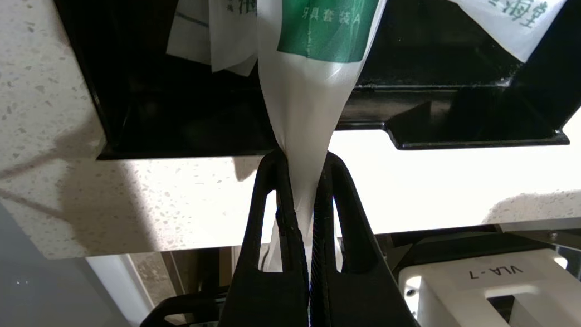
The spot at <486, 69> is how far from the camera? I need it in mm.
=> Somewhere near 196mm.
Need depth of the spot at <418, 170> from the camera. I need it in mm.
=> Its depth is about 253mm.
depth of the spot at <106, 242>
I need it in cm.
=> That's 26.0cm.
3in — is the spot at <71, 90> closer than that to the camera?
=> No.
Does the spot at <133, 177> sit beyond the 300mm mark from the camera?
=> No.
